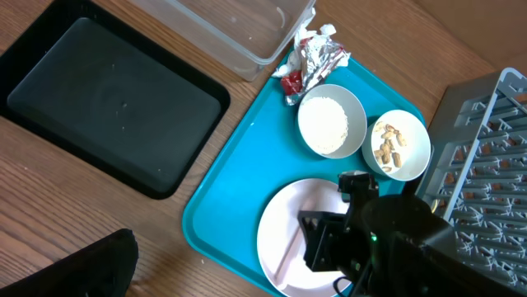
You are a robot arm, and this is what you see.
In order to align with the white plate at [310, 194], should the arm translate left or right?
Right
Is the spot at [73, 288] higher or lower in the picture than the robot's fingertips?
Lower
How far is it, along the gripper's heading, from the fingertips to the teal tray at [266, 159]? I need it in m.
0.312 m
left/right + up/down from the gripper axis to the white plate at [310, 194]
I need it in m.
Right by 0.074 m / down by 0.184 m
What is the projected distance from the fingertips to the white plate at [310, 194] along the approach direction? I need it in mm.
287 mm
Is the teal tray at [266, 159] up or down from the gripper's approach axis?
Down
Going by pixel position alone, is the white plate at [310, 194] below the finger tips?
No
